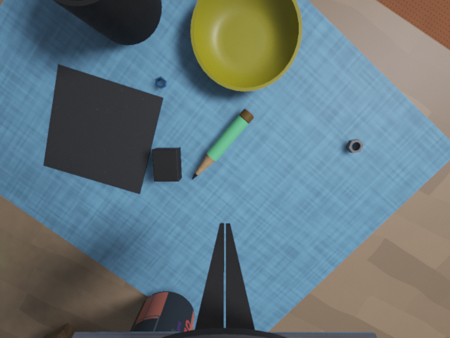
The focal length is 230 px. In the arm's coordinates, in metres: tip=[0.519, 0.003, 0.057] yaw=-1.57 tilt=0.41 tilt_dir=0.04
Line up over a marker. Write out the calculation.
Marker: at (225, 140)
Spot straight below the gripper: (226, 181)
Gap right in the image ~ -0.002 m
Gap up in the image ~ 0.045 m
Image right, in the arm's axes = (cos(yaw), sin(yaw)) = (cos(-1.57), sin(-1.57)) = (0.001, -1.000)
Image up, in the arm's axes = (-sin(yaw), cos(yaw)) = (1.000, 0.001)
Move = gap right * image right + gap up * image up = -0.002 * (0.001, -1.000) + 0.045 * (1.000, 0.001) = (0.045, 0.002) m
Goal = tip + move = (0.519, 0.003) + (0.045, 0.002) = (0.564, 0.005) m
Length of the move = sqrt(0.045**2 + 0.002**2) = 0.045 m
Lined up to begin with (within 0.02 m)? 0.045 >= 0.02, so no
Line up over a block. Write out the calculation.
Block: at (166, 164)
Spot straight below the gripper: (226, 181)
Gap right in the image ~ -0.060 m
Gap up in the image ~ 0.022 m
Image right, in the arm's axes = (cos(yaw), sin(yaw)) = (cos(-1.57), sin(-1.57)) = (0.001, -1.000)
Image up, in the arm's axes = (-sin(yaw), cos(yaw)) = (1.000, 0.001)
Move = gap right * image right + gap up * image up = -0.060 * (0.001, -1.000) + 0.022 * (1.000, 0.001) = (0.022, 0.060) m
Goal = tip + move = (0.519, 0.003) + (0.022, 0.060) = (0.541, 0.063) m
Length of the move = sqrt(0.022**2 + 0.060**2) = 0.064 m
Lined up to begin with (within 0.02 m)? 0.064 >= 0.02, so no
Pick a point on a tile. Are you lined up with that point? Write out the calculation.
Tile: at (100, 129)
Spot straight below the gripper: (226, 181)
Gap right in the image ~ -0.131 m
Gap up in the image ~ 0.054 m
Image right, in the arm's axes = (cos(yaw), sin(yaw)) = (cos(-1.57), sin(-1.57)) = (0.001, -1.000)
Image up, in the arm's axes = (-sin(yaw), cos(yaw)) = (1.000, 0.001)
Move = gap right * image right + gap up * image up = -0.131 * (0.001, -1.000) + 0.054 * (1.000, 0.001) = (0.054, 0.131) m
Goal = tip + move = (0.519, 0.003) + (0.054, 0.131) = (0.573, 0.134) m
Length of the move = sqrt(0.054**2 + 0.131**2) = 0.142 m
Lined up (within 0.02 m)? 0.142 >= 0.02, so no
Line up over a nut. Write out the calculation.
Nut: at (157, 82)
Spot straight below the gripper: (226, 181)
Gap right in the image ~ -0.069 m
Gap up in the image ~ 0.101 m
Image right, in the arm's axes = (cos(yaw), sin(yaw)) = (cos(-1.57), sin(-1.57)) = (0.001, -1.000)
Image up, in the arm's axes = (-sin(yaw), cos(yaw)) = (1.000, 0.001)
Move = gap right * image right + gap up * image up = -0.069 * (0.001, -1.000) + 0.101 * (1.000, 0.001) = (0.101, 0.069) m
Goal = tip + move = (0.519, 0.003) + (0.101, 0.069) = (0.620, 0.072) m
Length of the move = sqrt(0.101**2 + 0.069**2) = 0.122 m
Lined up to begin with (within 0.02 m)? 0.122 >= 0.02, so no
